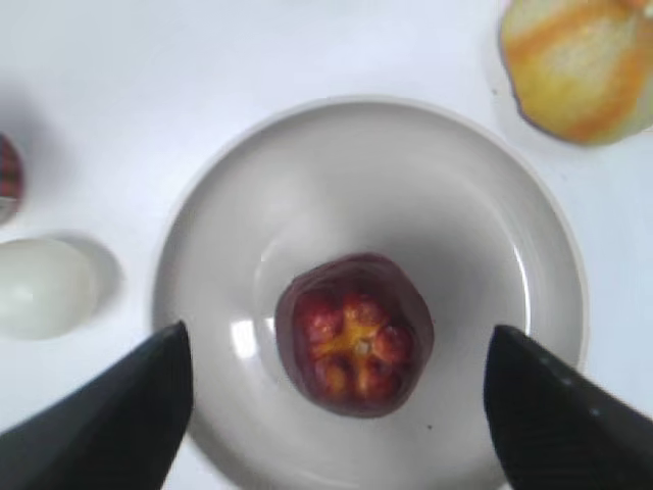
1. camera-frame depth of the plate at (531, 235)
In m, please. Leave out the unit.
0.266
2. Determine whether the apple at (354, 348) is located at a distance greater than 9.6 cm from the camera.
yes
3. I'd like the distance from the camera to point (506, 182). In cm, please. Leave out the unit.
26.3
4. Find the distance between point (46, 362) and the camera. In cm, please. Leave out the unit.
26.2
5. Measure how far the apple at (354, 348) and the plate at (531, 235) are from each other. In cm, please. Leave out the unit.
13.5
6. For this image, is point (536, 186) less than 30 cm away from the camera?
yes
